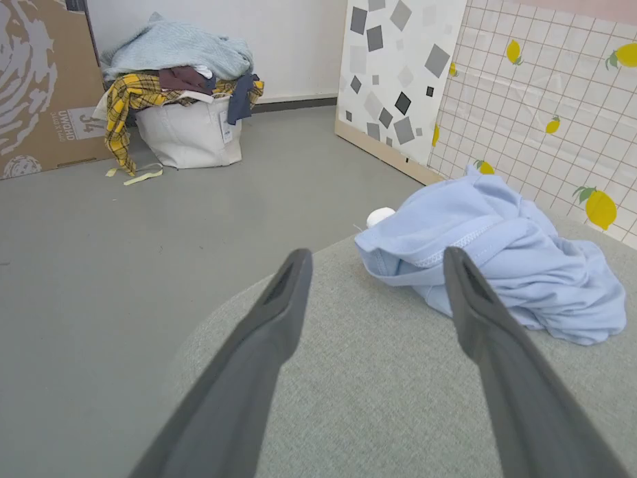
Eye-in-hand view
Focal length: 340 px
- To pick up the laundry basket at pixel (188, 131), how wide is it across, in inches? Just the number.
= 8.6
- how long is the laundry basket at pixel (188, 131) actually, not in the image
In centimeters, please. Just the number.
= 32.5
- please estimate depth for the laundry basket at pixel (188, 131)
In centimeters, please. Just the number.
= 112.9
